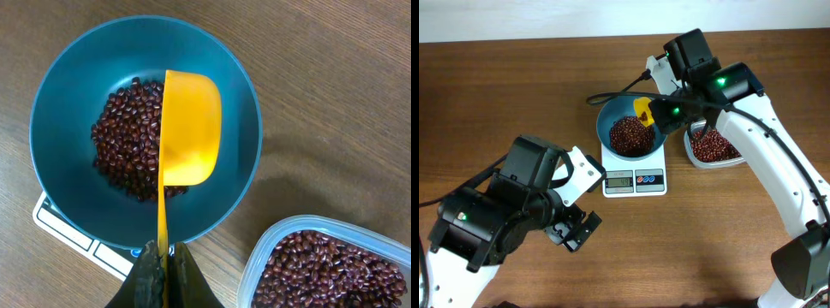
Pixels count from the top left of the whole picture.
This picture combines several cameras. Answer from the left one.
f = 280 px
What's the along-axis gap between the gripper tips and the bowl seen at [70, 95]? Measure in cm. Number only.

15.8

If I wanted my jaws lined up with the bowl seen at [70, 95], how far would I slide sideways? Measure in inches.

3.3 left

